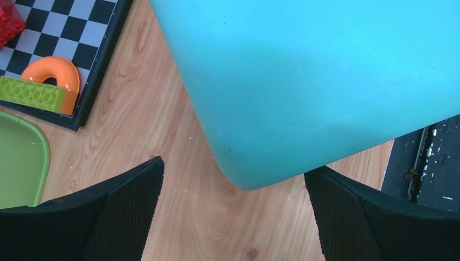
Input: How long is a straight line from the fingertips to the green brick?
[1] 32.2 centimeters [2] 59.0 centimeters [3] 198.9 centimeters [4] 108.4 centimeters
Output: [1]
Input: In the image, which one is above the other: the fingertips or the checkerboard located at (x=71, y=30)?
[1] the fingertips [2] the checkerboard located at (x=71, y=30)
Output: [2]
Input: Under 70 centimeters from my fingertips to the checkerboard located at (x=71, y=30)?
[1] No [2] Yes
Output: [2]
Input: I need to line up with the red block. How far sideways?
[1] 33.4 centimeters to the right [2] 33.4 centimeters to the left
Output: [2]
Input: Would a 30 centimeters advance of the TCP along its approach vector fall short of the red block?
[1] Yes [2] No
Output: [2]
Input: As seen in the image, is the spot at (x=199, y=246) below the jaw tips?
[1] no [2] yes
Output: [2]
